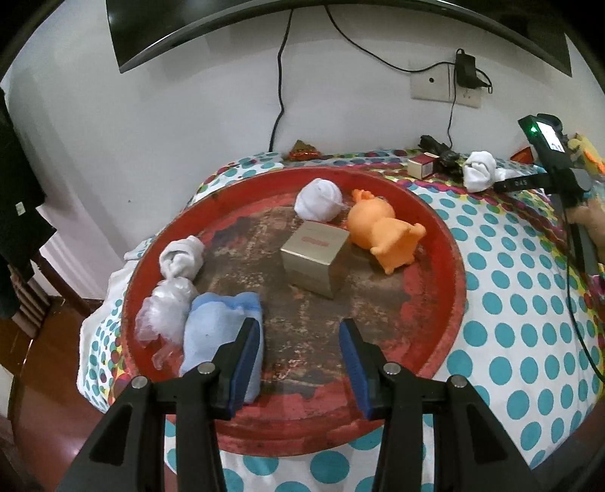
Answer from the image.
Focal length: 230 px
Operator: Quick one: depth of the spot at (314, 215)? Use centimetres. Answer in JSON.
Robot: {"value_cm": 25.2}
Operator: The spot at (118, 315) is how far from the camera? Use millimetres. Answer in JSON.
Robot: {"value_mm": 385}
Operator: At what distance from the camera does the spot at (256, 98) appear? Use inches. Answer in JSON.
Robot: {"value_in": 14.1}
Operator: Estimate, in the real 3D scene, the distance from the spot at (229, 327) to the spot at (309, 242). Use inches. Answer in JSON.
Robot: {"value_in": 3.5}
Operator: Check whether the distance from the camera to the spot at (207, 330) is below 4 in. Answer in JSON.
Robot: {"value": false}
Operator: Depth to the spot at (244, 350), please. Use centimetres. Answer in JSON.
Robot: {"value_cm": 9.1}
